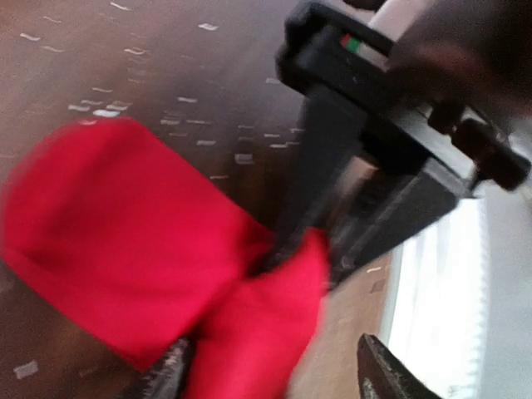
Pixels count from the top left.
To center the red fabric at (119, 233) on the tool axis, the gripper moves 6.2 centimeters left and 3.6 centimeters up.
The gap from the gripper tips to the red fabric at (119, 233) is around 7.5 centimeters.
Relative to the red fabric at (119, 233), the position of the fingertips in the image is lower.
